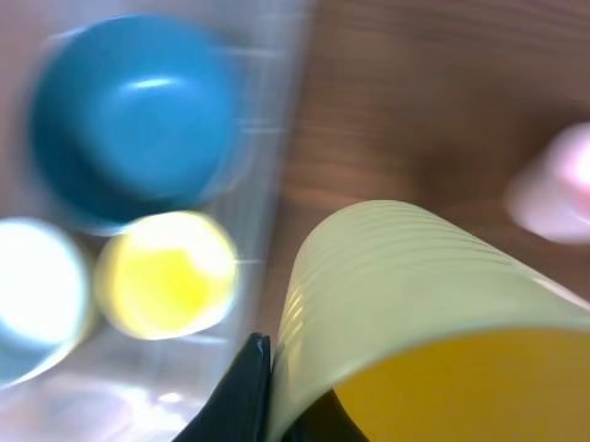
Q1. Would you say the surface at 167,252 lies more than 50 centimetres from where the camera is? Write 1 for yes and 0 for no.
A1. 0

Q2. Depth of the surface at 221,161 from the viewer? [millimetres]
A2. approximately 354 millimetres

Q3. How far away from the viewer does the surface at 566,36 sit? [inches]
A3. approximately 15.9 inches

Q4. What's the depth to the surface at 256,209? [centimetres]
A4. approximately 37.1 centimetres

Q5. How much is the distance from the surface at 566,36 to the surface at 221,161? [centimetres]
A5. approximately 35.9 centimetres

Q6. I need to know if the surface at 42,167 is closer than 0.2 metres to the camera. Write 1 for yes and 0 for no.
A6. 0

